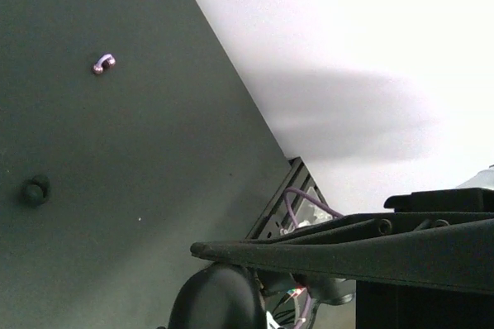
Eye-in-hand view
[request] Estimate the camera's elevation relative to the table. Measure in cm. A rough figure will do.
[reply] ~31cm.
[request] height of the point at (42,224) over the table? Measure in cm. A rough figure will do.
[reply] ~0cm.
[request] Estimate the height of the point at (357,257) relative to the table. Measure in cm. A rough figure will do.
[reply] ~27cm.
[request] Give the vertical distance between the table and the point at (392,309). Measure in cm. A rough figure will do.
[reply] ~26cm.
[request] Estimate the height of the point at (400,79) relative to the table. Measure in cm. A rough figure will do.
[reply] ~24cm.
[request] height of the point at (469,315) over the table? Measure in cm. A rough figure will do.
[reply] ~28cm.
